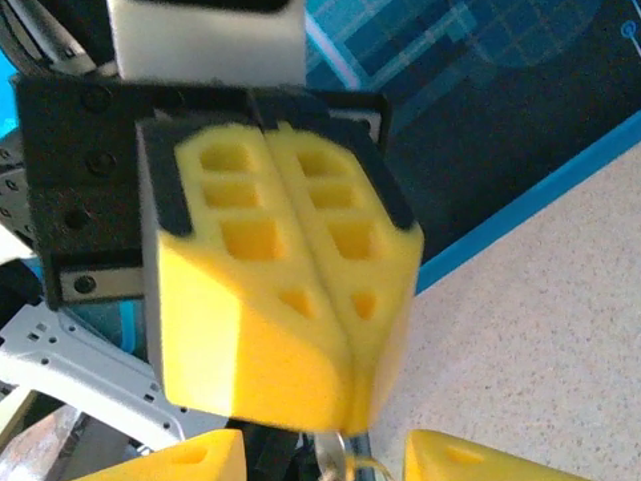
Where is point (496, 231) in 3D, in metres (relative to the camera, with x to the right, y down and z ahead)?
(0.225, -0.011, 0.666)

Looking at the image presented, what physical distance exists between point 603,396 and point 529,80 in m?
0.408

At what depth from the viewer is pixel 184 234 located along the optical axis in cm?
8.6

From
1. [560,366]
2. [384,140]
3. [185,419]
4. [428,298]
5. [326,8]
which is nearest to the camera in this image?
[384,140]

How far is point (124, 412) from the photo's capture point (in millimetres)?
403

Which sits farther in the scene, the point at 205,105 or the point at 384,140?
the point at 384,140

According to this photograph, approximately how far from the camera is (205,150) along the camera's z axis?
4.15 inches

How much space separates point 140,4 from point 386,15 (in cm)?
54.9

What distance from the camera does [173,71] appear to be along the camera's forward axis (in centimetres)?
13.5

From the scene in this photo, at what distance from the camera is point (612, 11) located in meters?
0.621

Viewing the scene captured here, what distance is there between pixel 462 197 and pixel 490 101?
12.8cm

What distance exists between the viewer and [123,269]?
147mm

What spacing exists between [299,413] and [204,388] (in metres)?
0.018

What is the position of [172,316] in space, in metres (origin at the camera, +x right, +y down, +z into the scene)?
(-0.025, 0.013, 0.087)

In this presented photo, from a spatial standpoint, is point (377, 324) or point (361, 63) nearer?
point (377, 324)

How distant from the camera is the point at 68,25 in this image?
0.581 feet

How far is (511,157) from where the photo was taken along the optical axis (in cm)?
69.0

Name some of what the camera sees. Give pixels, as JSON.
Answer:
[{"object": "key", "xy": [342, 452]}]
